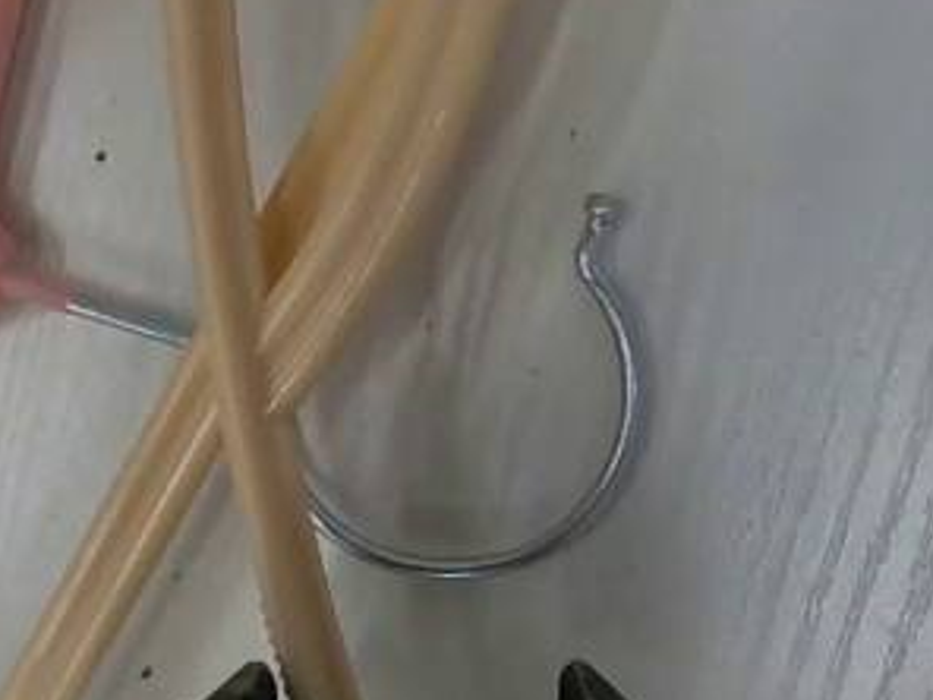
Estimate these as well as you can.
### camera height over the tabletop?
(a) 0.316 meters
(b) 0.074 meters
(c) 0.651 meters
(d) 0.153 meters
(d) 0.153 meters

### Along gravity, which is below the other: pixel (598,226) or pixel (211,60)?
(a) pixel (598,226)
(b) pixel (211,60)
(a) pixel (598,226)

